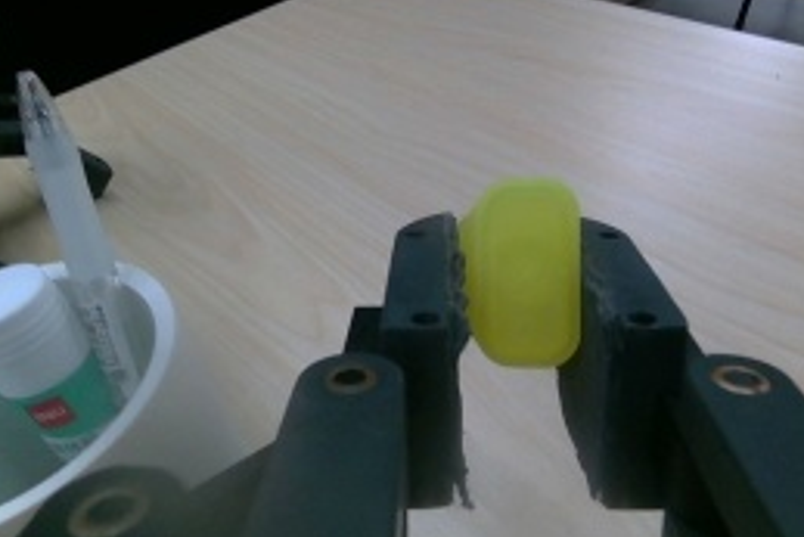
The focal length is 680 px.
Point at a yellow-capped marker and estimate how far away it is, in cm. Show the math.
Pixel: (519, 240)
Edges: (519, 178), (519, 364)
Size in pixels = 364 − 178 = 186 px
True size ≈ 2.6 cm
Distance from the camera = focal length × true size / size in pixels = 680 × 2.6 / 186 = 9.5 cm
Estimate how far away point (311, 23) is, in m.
0.576
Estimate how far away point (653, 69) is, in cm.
43.9
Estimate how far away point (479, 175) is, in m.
0.369
